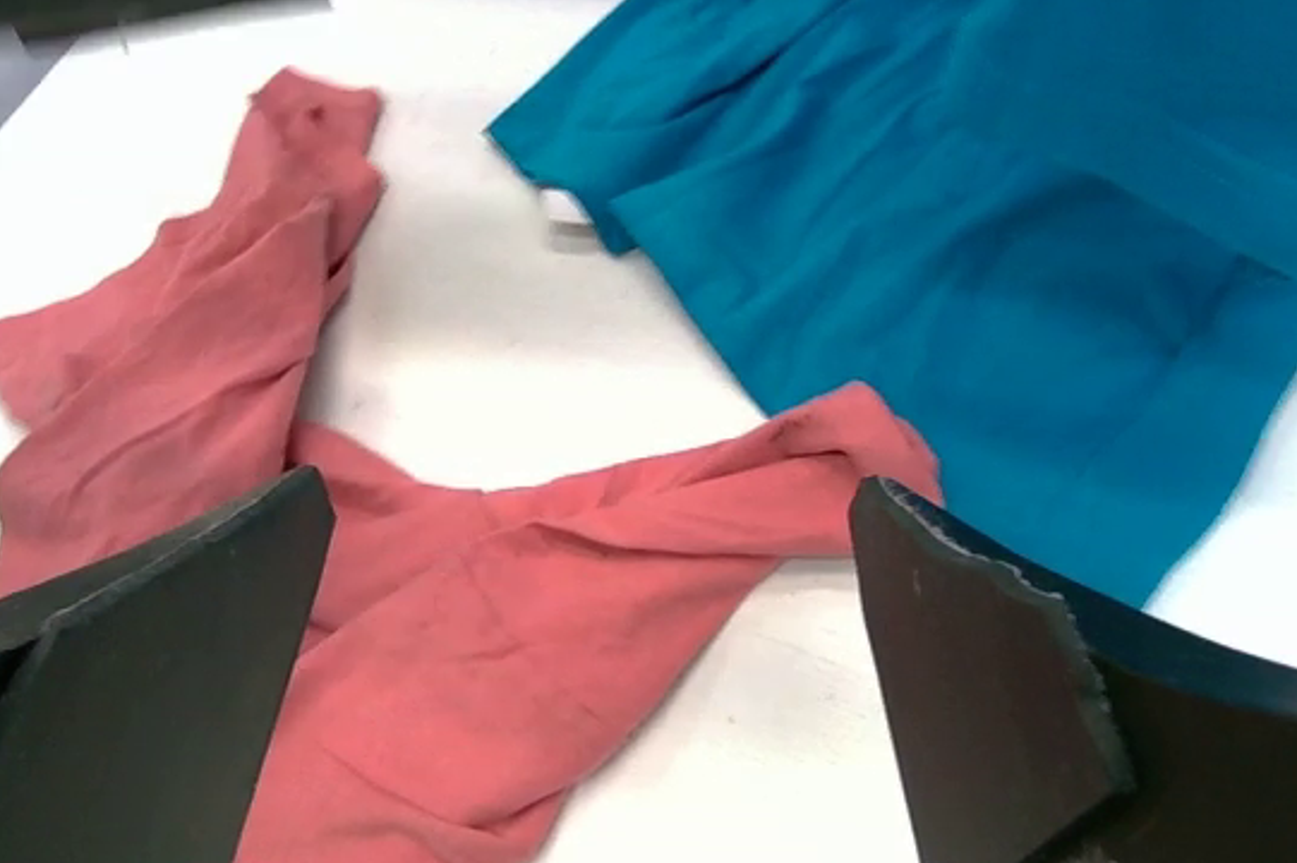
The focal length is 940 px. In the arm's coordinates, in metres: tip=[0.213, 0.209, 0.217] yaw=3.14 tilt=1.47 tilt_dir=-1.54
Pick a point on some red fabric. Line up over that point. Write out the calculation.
Red fabric: pixel (495, 638)
Where the gripper would land: (794, 764)
Offset right in the image ~ -0.100 m
Offset up in the image ~ 0.044 m
Image right, in the arm's axes = (cos(yaw), sin(yaw)) = (cos(3.14), sin(3.14)) = (-1.000, 0.002)
Image up, in the arm's axes = (-sin(yaw), cos(yaw)) = (-0.002, -1.000)
Move = offset right * image right + offset up * image up = -0.100 * (-1.000, 0.002) + 0.044 * (-0.002, -1.000) = (0.100, -0.044) m
Target = tip + move = (0.213, 0.209) + (0.100, -0.044) = (0.313, 0.165) m
Distance to move = sqrt(0.100**2 + (-0.044)**2) = 0.109 m
Lined up to begin with (within 0.02 m)? 0.109 >= 0.02, so no
